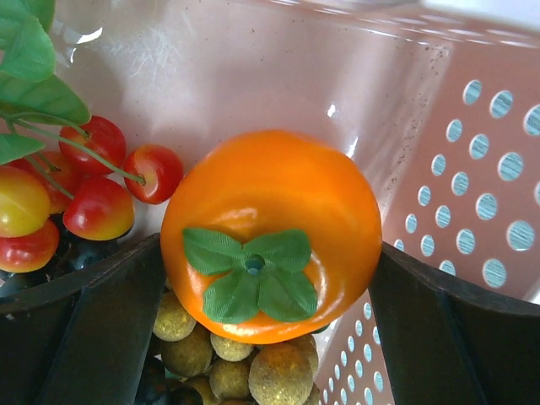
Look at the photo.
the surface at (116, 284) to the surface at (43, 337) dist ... 3.1 cm.
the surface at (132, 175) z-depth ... 12.9 cm.
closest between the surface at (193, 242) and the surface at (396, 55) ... The surface at (193, 242).
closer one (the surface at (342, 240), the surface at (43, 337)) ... The surface at (43, 337).
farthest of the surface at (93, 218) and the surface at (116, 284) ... The surface at (93, 218).
